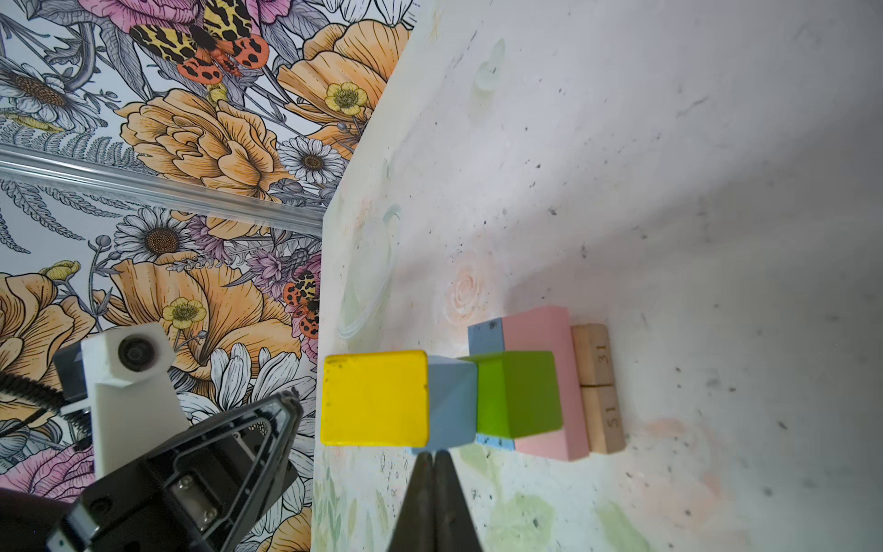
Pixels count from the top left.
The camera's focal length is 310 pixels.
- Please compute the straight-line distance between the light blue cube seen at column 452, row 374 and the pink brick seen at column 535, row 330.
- approx 4.6cm
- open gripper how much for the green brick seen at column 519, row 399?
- I'd put it at 3.4cm.
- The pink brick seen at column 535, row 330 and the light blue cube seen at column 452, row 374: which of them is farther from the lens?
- The pink brick is the farther one.
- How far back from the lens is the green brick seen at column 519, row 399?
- The camera is 11.5cm from the green brick seen at column 519, row 399.
